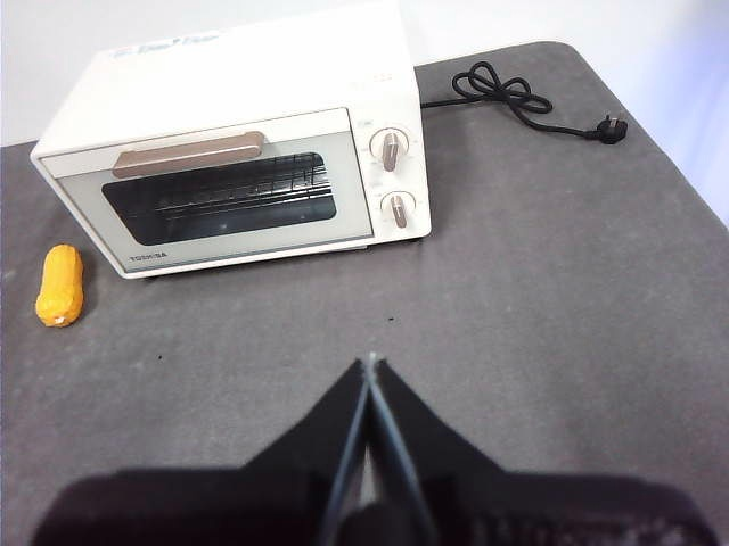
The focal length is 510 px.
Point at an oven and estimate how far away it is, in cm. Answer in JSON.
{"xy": [228, 56], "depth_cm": 53.9}
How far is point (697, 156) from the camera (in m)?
1.120
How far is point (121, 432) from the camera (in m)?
0.489
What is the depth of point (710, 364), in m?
0.453
